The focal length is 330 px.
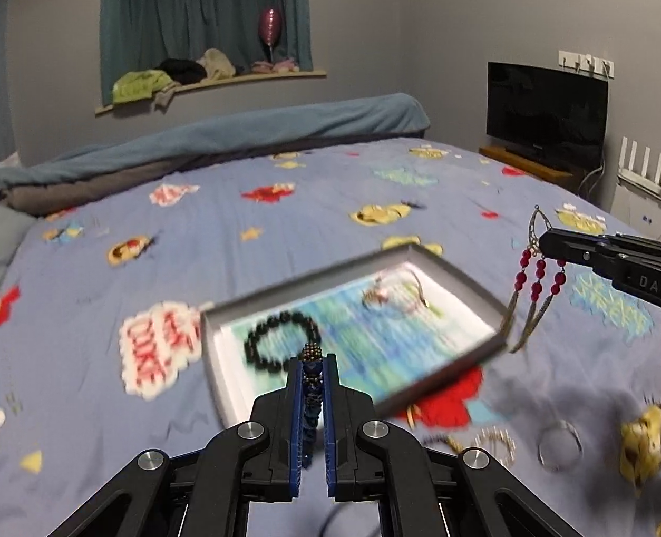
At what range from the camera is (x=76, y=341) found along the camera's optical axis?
12.91 inches

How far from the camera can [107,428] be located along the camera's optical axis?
23.3cm

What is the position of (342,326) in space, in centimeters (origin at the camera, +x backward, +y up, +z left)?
(-36.0, -6.5, -1.4)

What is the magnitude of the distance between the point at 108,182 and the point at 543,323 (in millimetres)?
1149

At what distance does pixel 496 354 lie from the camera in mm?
303

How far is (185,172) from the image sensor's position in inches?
38.61

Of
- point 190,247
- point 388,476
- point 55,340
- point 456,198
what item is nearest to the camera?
point 388,476

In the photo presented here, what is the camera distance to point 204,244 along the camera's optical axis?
547 mm

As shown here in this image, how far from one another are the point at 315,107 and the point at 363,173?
50.6 cm

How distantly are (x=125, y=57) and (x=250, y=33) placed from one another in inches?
43.49

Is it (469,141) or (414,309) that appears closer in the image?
(414,309)

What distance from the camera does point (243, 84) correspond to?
1912mm

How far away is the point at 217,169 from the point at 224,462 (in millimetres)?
1024

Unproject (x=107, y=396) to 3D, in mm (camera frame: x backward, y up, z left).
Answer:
(-265, -133, 235)

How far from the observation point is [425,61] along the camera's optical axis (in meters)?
1.958

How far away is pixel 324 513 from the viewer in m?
0.188

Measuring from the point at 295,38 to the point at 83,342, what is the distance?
7.856 feet

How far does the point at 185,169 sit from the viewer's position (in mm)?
989

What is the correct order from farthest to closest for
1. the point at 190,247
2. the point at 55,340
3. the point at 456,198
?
1. the point at 456,198
2. the point at 190,247
3. the point at 55,340

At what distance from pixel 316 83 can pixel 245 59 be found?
75.8 cm

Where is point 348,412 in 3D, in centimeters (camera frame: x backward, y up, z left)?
(-8.6, -4.1, -0.6)

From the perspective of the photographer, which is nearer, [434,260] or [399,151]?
[434,260]

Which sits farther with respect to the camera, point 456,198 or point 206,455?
point 456,198
